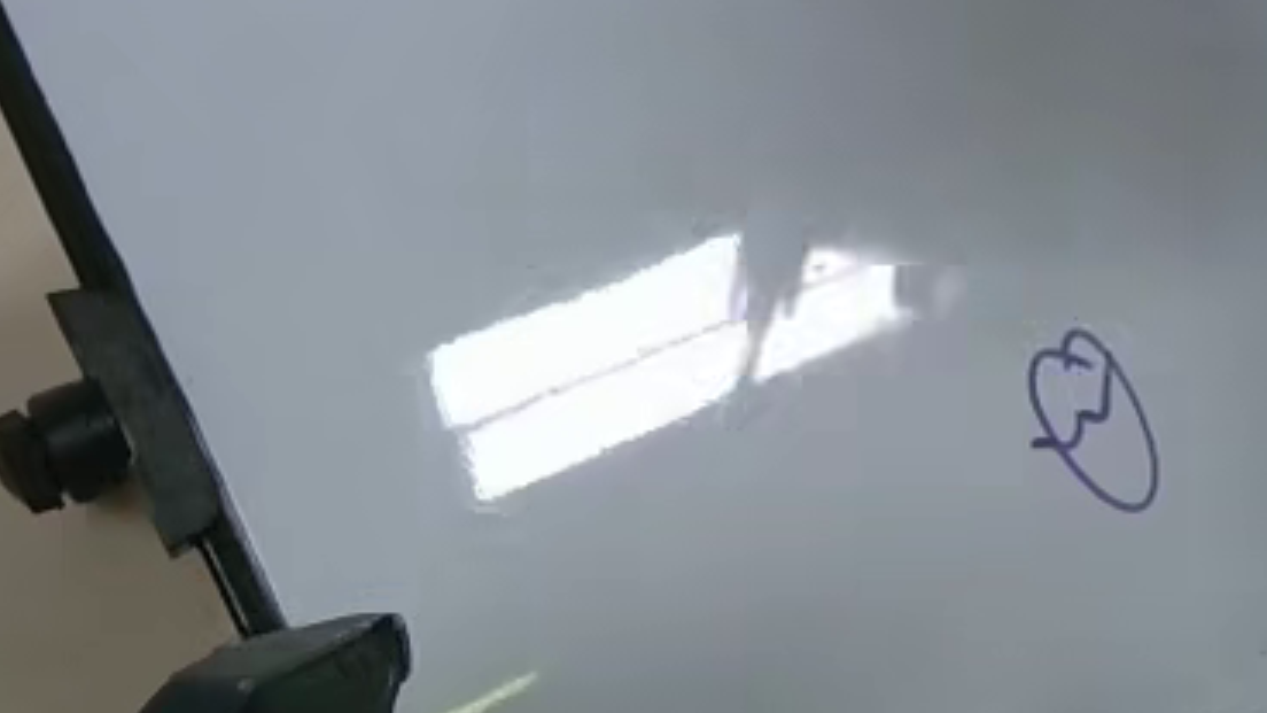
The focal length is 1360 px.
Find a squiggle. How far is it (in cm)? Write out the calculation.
Pixel: (1100, 421)
Endpoints: (1041, 354), (1144, 508)
Apparent size = sqrt((1144 - 1041)**2 + (508 - 354)**2) = 185 px
True size ~ 2.9 cm
Distance from the camera = focal length * true size / apparent size = 1360 * 2.9 / 185 = 21.3 cm
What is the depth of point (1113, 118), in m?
0.221
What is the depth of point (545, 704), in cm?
17.4
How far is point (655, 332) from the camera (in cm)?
18.7
